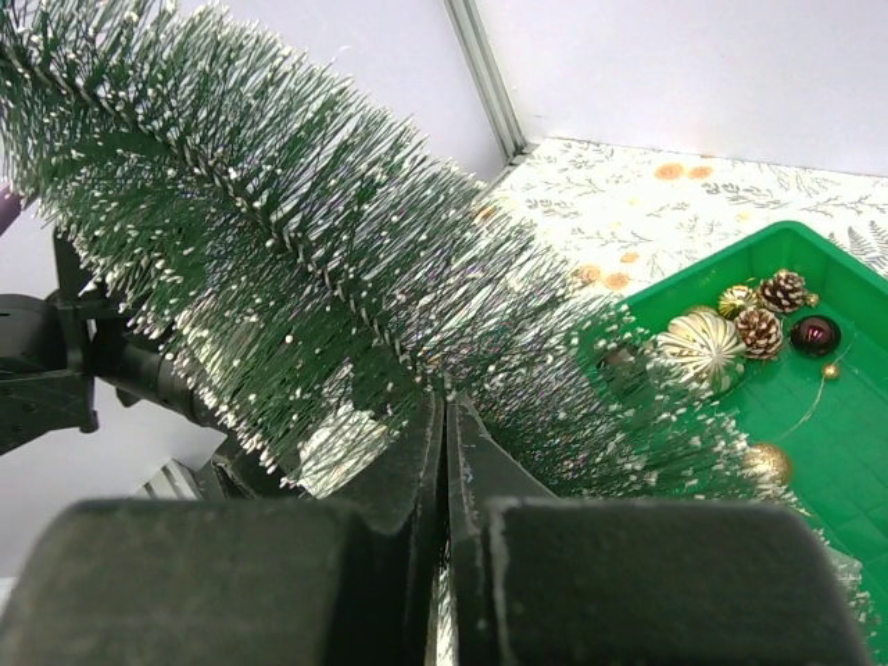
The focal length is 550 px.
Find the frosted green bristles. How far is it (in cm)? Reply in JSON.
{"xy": [278, 236], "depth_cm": 14.5}
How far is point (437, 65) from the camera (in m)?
0.80
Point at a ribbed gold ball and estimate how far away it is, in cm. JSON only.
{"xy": [701, 347], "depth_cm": 45.1}
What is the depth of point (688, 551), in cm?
3.1
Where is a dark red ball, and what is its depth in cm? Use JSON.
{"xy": [815, 335], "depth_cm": 46.1}
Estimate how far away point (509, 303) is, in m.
0.14
